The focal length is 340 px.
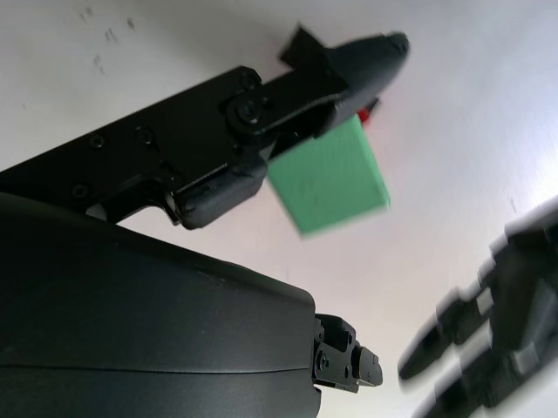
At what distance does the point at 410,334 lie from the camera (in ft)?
1.426

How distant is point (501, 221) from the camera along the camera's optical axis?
1.115ft

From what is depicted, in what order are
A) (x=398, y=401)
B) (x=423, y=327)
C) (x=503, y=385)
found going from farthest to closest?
1. (x=398, y=401)
2. (x=423, y=327)
3. (x=503, y=385)

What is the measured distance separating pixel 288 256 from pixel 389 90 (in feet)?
0.634

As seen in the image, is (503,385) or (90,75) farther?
(90,75)

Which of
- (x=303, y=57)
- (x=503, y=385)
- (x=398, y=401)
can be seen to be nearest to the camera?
(x=503, y=385)

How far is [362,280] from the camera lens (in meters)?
0.387

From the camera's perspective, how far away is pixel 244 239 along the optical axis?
1.185ft

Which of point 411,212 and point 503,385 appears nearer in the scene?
point 503,385

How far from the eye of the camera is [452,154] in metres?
0.302

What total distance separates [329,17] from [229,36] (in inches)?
2.92

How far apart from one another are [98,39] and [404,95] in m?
0.244

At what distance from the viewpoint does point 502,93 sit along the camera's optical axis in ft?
0.893

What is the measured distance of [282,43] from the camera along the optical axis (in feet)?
0.839

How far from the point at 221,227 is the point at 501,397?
0.869ft

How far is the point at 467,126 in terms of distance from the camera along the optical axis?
0.944ft

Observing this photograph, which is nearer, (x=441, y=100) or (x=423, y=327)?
(x=441, y=100)

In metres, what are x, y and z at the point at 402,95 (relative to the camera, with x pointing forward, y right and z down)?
(0.275, 0.094, -0.093)

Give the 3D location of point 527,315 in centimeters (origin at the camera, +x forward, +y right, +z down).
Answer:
(17.8, 12.6, 5.5)

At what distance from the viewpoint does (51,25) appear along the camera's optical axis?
10.25 inches

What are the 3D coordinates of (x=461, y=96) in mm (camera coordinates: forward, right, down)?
(274, 141, -92)

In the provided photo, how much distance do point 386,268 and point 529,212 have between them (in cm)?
14.9
